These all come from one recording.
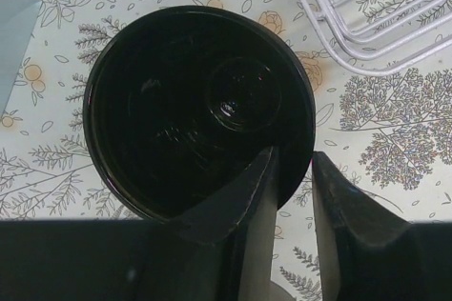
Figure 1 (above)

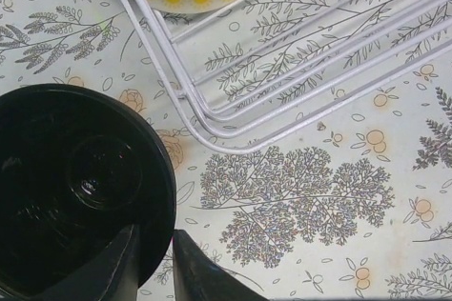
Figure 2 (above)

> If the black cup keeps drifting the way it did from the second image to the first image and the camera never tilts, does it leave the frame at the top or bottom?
top
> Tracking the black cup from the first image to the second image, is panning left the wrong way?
no
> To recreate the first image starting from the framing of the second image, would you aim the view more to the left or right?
left
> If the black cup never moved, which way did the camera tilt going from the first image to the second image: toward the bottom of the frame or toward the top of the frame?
toward the top of the frame
